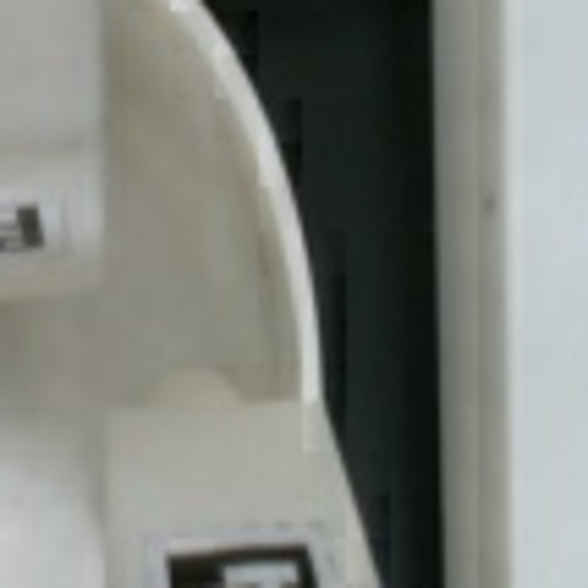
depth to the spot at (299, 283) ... 14.3 centimetres
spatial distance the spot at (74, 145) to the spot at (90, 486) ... 9.3 centimetres
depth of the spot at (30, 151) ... 7.5 centimetres
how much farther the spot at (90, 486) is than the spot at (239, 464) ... 3.3 centimetres
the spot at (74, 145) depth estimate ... 7.6 centimetres
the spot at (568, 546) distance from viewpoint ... 16.1 centimetres
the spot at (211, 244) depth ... 16.3 centimetres
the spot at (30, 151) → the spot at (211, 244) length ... 8.8 centimetres
